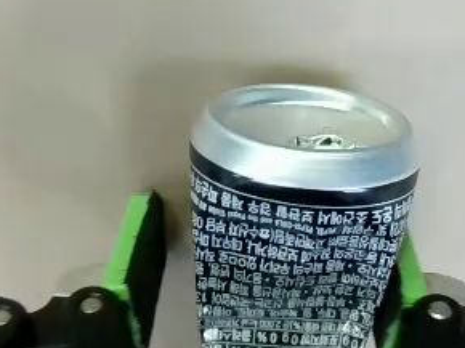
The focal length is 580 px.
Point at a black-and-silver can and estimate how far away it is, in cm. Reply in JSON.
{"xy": [305, 170], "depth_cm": 10.5}
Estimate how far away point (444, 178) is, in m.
0.161
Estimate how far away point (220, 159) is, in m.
0.109
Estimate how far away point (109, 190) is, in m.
0.153
